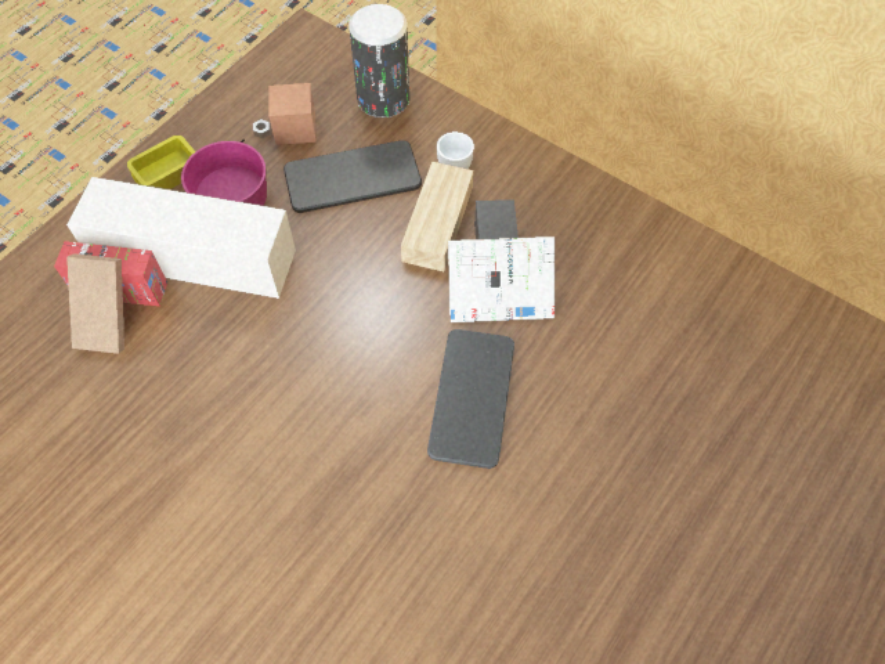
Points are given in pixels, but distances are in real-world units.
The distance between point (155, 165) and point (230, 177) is 93 millimetres.
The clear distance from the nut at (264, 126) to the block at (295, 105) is 6 millimetres.
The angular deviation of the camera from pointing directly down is 29°.
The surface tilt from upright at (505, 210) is 90°.
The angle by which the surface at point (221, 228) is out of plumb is 90°.
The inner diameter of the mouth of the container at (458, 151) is 39 millimetres.
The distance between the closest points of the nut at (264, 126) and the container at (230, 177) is 49 millimetres.
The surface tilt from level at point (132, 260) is 0°.
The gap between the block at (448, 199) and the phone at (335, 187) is 9 millimetres.
